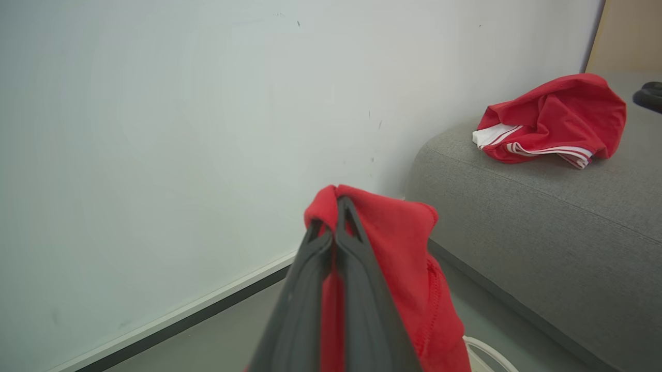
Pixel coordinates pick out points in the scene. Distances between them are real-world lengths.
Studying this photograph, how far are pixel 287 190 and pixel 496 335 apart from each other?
1.817 feet

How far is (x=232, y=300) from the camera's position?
25.08 inches

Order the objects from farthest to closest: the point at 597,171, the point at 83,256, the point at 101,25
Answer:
the point at 83,256, the point at 597,171, the point at 101,25

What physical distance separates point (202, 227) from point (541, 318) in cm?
68.9

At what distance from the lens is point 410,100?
2.218 ft

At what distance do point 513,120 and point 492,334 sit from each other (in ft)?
1.45

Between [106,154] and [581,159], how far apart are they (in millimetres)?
757

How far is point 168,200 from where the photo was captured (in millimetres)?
472

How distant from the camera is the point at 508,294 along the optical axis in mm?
485

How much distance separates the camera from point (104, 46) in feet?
1.12

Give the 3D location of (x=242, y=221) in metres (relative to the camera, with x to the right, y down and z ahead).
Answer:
(-0.207, 0.055, 0.572)

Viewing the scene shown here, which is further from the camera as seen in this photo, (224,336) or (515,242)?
(224,336)

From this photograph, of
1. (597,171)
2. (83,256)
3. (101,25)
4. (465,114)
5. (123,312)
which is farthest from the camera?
(465,114)

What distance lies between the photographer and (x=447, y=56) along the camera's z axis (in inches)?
26.52

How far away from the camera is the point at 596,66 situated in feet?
3.50

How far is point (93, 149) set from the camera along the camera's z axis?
15.04 inches

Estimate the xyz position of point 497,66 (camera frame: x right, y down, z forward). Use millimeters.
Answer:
(542, -434, 798)

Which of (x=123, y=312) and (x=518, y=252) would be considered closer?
(x=518, y=252)

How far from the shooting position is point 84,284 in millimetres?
451

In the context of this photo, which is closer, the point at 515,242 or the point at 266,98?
the point at 515,242

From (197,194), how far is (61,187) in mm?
207

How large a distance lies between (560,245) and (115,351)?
0.89 m

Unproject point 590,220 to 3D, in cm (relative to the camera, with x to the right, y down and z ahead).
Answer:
(37.7, 3.3, 34.6)
